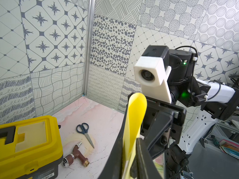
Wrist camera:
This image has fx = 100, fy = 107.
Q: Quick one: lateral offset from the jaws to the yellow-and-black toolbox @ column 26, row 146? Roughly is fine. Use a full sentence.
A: Centering the tool tip on the yellow-and-black toolbox @ column 26, row 146 calls for a sideways translation of 30 cm to the left.
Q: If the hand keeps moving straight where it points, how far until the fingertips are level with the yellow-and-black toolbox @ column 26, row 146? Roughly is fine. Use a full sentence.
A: The fingertips would draw level with the yellow-and-black toolbox @ column 26, row 146 after a forward move of 13 cm.
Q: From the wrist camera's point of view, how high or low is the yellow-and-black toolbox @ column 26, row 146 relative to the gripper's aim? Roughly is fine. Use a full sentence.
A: In tool coordinates, the vertical delta from the gripper's pointing axis to the yellow-and-black toolbox @ column 26, row 146 is 19 cm down.
